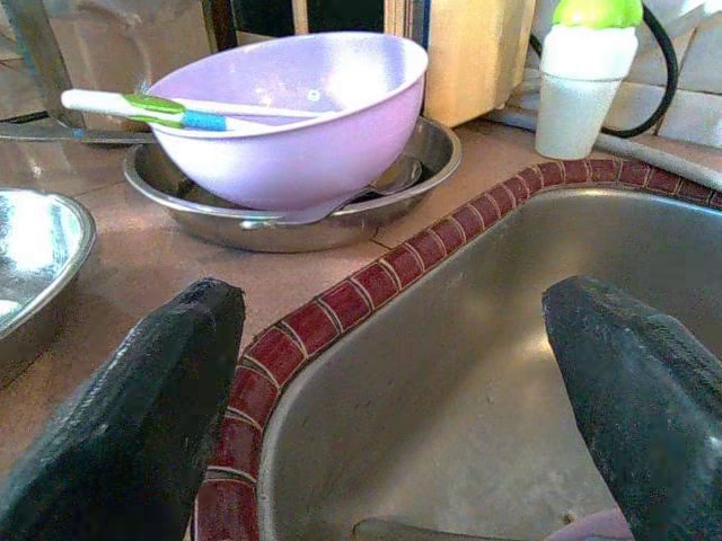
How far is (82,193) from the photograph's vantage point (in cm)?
28.0

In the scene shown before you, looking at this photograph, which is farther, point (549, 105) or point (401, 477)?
point (549, 105)

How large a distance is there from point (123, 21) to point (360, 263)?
9.45 inches

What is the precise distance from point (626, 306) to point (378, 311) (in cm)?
13.3

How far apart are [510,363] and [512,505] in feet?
0.30

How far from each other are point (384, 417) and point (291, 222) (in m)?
0.11

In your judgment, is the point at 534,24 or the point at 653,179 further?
the point at 534,24

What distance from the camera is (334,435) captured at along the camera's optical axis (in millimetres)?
196

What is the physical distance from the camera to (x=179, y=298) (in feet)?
0.27

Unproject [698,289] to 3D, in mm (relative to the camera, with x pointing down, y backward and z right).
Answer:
(14, -280, 210)

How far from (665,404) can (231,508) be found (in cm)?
10.9

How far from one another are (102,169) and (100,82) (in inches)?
2.34

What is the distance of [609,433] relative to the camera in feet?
0.24

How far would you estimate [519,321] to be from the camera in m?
0.31

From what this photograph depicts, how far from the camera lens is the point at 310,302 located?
0.19m

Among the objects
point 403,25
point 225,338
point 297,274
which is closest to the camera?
point 225,338

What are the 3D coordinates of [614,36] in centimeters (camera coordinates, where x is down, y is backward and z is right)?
(-13.3, -26.0, 14.6)

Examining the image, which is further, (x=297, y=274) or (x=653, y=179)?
(x=653, y=179)

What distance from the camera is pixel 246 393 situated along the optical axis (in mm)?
154

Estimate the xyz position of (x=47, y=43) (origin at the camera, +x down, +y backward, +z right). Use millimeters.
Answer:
(-153, -309, -216)

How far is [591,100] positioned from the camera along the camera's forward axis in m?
0.28

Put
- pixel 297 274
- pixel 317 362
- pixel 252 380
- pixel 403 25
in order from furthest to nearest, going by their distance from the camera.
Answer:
pixel 403 25 → pixel 297 274 → pixel 317 362 → pixel 252 380

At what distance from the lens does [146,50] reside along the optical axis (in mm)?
313
